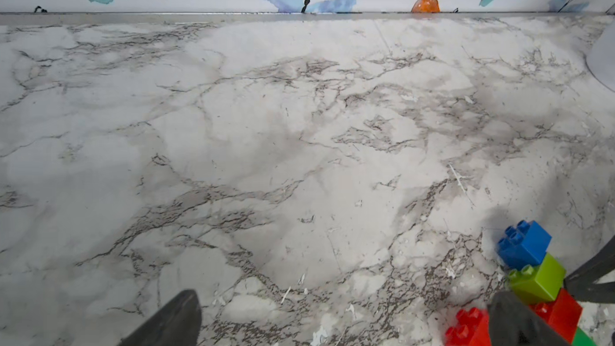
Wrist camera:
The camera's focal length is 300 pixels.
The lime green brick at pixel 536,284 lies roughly 21.2 centimetres from the fingertips.
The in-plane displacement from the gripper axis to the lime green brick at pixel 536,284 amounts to 15.2 centimetres right and 11.4 centimetres down.
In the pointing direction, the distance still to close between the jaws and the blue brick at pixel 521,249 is 11.7 centimetres.
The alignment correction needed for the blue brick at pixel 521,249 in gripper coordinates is 14.9 centimetres right and 10.3 centimetres down.
